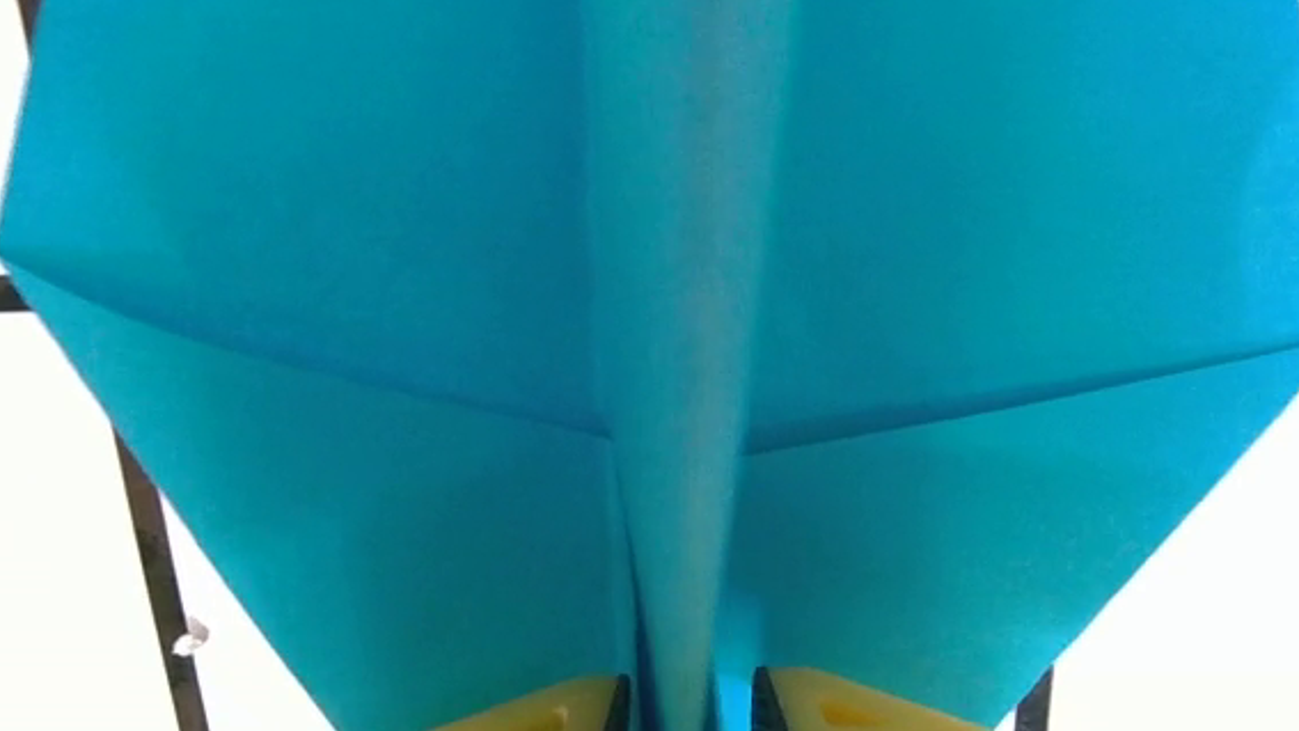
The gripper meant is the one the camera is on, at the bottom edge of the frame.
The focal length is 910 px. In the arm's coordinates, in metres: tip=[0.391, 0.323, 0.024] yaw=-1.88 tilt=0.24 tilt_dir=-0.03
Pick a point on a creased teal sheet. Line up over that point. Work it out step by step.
Creased teal sheet: at (686, 257)
Where the gripper would land: (692, 717)
Error right in the picture: about 0.001 m
Error up in the picture: about 0.047 m
Picture right, in the arm's axes = (cos(yaw), sin(yaw)) = (cos(-1.88), sin(-1.88)) = (-0.304, -0.953)
Picture up, in the arm's axes = (-sin(yaw), cos(yaw)) = (0.953, -0.304)
Move = error right * picture right + error up * picture up = 0.001 * (-0.304, -0.953) + 0.047 * (0.953, -0.304) = (0.044, -0.015) m
Goal = tip + move = (0.391, 0.323) + (0.044, -0.015) = (0.435, 0.308) m
Length of the move = sqrt(0.044^2 + (-0.015)^2) = 0.046 m
Lined up to begin with (within 0.02 m)? 0.046 >= 0.02, so no
